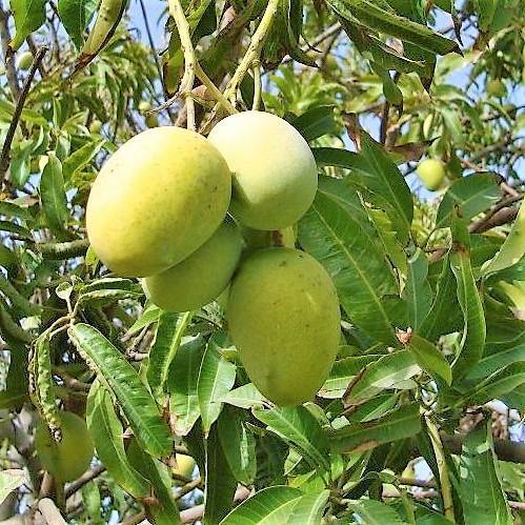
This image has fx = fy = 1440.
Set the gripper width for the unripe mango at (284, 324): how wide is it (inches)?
around 2.8 in

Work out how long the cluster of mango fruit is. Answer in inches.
around 7.6 in

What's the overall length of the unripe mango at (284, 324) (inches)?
around 3.9 in

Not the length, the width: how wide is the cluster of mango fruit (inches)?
around 5.3 in

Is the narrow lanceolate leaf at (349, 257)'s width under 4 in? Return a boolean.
true

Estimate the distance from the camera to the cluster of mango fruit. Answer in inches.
around 36.9 in

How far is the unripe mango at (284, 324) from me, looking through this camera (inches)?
around 35.7 in

